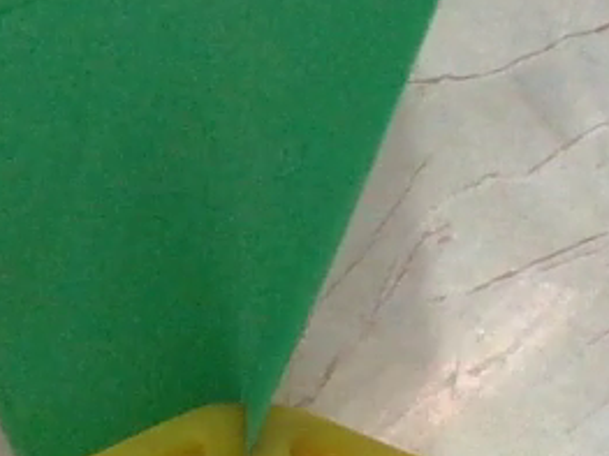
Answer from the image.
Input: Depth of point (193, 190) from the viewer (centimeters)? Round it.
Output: 10
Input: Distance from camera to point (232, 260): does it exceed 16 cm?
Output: no
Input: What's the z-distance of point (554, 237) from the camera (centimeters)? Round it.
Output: 11
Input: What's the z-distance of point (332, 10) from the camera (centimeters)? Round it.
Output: 10
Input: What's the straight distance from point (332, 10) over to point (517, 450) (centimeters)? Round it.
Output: 5
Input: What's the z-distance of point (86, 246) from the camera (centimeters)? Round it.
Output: 9
